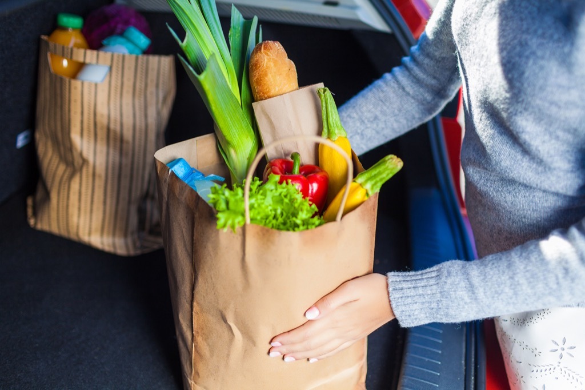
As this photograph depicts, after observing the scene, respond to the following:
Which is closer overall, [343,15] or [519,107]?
[519,107]

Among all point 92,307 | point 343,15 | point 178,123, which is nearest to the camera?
point 92,307

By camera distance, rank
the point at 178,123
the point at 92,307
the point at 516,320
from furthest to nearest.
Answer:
the point at 178,123
the point at 92,307
the point at 516,320

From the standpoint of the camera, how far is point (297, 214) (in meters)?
0.60

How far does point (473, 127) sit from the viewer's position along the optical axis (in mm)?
763

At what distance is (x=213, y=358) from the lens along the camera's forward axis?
27.6 inches

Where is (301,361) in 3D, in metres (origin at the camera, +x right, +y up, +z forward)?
(0.01, -0.23, 0.69)

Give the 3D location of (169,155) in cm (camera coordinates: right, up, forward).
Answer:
(-18, 6, 72)

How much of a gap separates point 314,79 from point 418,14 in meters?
0.32

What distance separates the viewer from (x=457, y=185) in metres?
1.45

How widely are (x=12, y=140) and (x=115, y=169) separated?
0.92 feet

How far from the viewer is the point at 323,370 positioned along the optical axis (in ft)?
2.36

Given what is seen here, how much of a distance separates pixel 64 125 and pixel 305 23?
655mm

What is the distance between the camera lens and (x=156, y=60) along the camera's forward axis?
1.14 metres

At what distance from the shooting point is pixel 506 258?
2.02ft

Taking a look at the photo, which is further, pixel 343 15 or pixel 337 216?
pixel 343 15

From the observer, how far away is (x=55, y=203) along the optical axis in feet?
3.94

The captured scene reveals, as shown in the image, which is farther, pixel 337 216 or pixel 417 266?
pixel 417 266

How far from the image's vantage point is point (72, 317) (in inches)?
39.7

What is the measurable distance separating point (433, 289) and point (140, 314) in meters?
0.65

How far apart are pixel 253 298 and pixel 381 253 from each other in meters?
0.70

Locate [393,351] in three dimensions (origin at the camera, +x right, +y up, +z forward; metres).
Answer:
(0.21, -0.32, 0.99)

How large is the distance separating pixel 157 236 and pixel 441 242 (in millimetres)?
722
